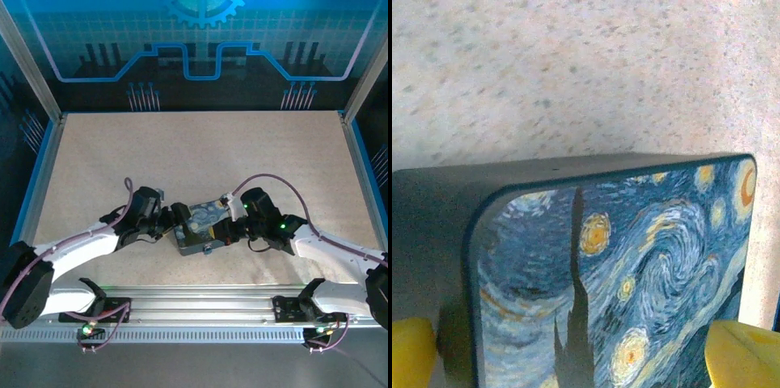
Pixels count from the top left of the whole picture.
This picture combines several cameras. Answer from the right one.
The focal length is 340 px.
Q1. Moving forward 1 centimetre along where it's aimed, does the hand stay short of the tin at column 636, row 290? Return a boolean.
A1. True

Q2. How far should you strafe to line up with the tin at column 636, row 290 (cm)?
A2. 2.3 to the right

